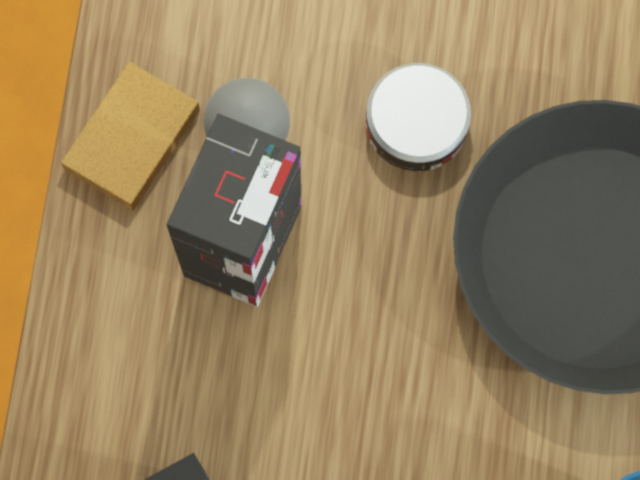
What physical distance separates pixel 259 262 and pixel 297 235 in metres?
0.125

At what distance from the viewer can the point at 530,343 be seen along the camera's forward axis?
1303 millimetres

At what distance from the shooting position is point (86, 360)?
4.269ft

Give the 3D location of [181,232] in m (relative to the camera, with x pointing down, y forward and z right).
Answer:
(-0.005, 1.159, -0.099)

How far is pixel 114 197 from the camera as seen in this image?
132.3cm

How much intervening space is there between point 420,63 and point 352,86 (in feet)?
0.210

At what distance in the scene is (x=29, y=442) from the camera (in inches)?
50.59

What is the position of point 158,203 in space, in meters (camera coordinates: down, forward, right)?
(-0.030, 1.333, -0.133)

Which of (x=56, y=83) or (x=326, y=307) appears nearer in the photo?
(x=326, y=307)

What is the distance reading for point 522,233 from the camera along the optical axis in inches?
52.17

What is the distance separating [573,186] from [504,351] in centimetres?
16.4

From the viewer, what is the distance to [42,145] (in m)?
2.291

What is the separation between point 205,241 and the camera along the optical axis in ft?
3.788

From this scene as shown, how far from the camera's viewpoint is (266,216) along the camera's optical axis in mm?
1157

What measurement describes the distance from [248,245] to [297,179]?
0.099m
